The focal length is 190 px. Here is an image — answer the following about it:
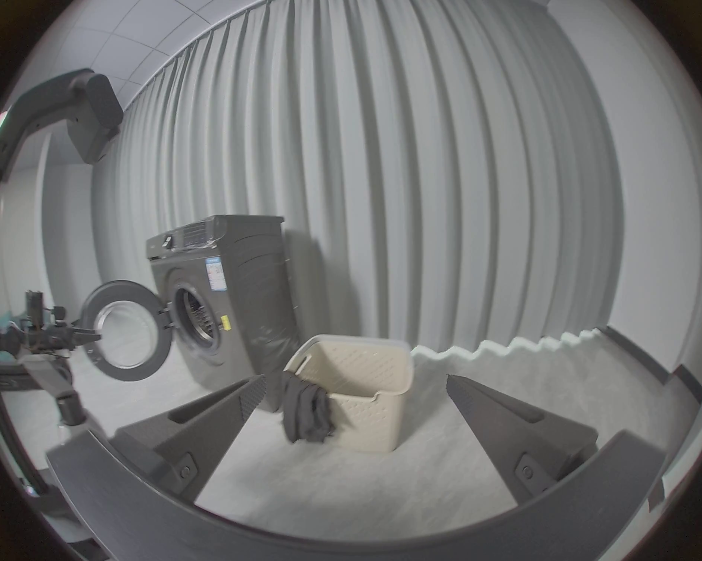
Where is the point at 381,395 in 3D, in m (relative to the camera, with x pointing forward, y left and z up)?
(0.452, -0.079, -0.295)

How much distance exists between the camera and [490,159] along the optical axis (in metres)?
0.727

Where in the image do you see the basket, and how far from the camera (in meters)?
(367,390), 0.748 meters

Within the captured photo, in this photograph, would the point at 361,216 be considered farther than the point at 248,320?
Yes

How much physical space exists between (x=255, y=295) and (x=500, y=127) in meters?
1.376

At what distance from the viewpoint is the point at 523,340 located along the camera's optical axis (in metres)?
0.945

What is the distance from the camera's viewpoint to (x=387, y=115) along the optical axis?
76.1cm

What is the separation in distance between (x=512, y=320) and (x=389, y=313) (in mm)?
736

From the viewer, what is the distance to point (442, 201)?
0.837 meters

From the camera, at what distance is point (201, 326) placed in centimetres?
83.9

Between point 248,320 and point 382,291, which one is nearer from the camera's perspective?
point 248,320

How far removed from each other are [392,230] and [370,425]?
83.9 centimetres

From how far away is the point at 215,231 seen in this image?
20.27 inches

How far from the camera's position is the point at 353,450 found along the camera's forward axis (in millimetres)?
569

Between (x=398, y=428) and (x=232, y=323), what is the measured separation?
2.102ft

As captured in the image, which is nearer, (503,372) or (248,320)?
(248,320)

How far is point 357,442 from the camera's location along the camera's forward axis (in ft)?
1.800

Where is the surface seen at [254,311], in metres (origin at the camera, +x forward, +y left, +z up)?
(0.682, 0.363, -0.117)
